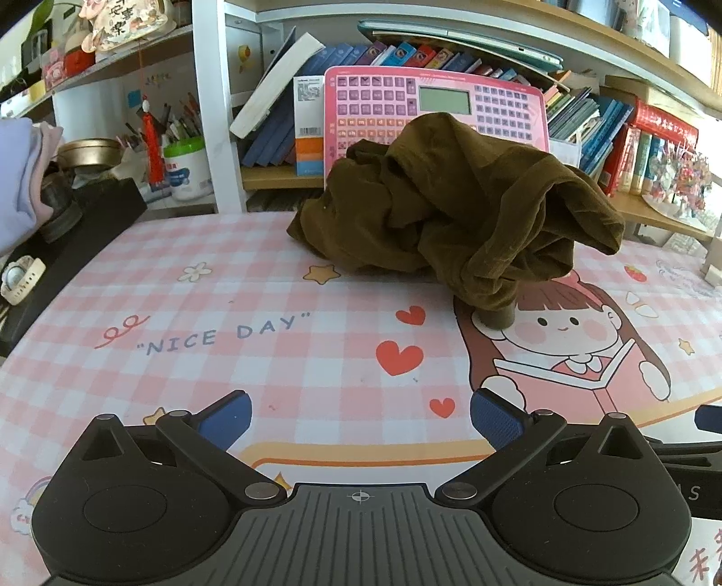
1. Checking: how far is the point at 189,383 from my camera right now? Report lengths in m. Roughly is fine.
0.22 m
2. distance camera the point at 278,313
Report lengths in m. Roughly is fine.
0.28 m
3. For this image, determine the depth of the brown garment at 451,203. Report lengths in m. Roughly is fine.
0.25 m
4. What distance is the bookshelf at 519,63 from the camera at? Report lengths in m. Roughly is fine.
0.32 m
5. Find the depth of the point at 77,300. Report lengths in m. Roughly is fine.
0.29 m
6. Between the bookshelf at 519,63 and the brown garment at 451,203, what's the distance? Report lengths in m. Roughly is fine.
0.29 m
